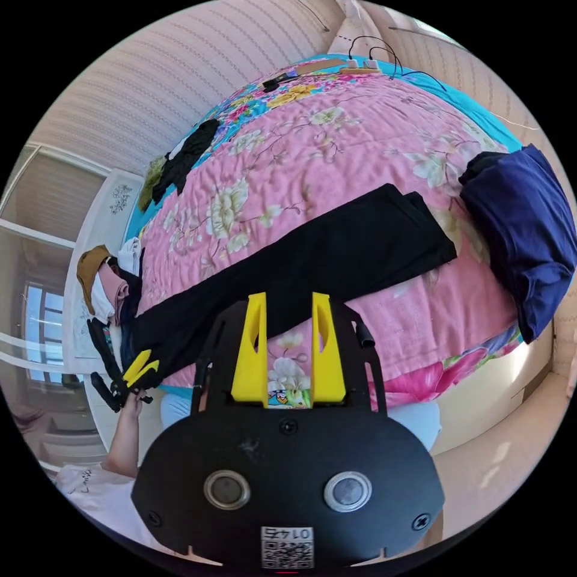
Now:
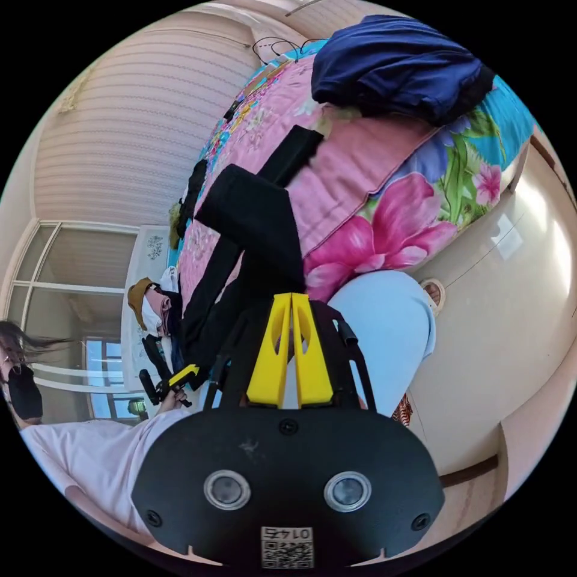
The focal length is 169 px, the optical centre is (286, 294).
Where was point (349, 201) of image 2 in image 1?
[443, 349]
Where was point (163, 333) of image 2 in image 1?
[113, 323]
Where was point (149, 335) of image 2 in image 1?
[95, 319]
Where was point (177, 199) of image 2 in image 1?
[163, 152]
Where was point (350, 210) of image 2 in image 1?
[440, 357]
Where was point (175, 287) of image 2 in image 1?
[136, 268]
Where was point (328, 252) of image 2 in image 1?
[405, 383]
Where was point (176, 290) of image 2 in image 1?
[136, 273]
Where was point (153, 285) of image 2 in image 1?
[110, 258]
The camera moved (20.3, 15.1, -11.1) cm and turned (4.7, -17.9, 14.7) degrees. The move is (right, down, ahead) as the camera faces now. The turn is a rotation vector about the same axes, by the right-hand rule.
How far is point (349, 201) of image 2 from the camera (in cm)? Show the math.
Same point in image 1: (443, 349)
Lens distortion: too large to triangulate
Estimated depth ≈ 20.1 cm
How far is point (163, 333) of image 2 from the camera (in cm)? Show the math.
Same point in image 1: (113, 323)
Lens distortion: too large to triangulate
Estimated depth ≈ 90.5 cm
